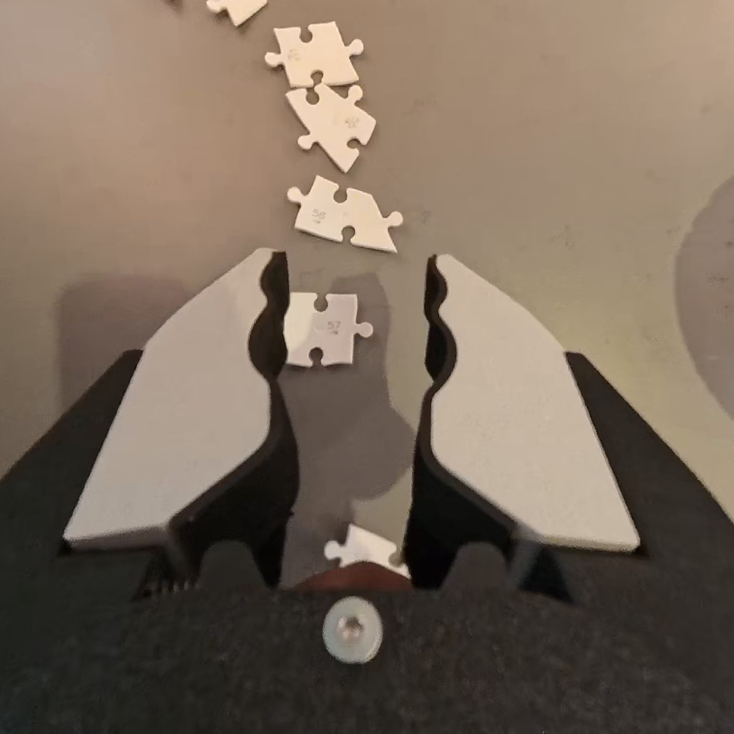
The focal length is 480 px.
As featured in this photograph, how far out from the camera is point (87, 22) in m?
0.180

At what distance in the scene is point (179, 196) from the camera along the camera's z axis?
0.182 meters

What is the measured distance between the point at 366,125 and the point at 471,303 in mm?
115

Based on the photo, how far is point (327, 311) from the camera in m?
0.182

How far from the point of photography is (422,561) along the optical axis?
0.598 ft

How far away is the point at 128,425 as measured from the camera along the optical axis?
7.7 centimetres

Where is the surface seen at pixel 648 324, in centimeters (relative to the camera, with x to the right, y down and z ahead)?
(10.8, -1.8, 18.6)

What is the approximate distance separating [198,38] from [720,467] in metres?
0.264

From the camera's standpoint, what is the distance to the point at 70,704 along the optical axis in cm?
4.8

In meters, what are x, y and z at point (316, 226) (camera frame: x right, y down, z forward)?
(-0.020, -0.056, 0.181)

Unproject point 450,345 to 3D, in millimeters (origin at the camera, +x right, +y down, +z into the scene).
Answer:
(16, -5, 94)

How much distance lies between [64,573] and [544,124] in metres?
0.205

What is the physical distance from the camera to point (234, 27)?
18.2 cm

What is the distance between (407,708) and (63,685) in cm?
3.2

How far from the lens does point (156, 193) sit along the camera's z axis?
0.182m

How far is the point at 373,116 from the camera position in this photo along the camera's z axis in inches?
7.21
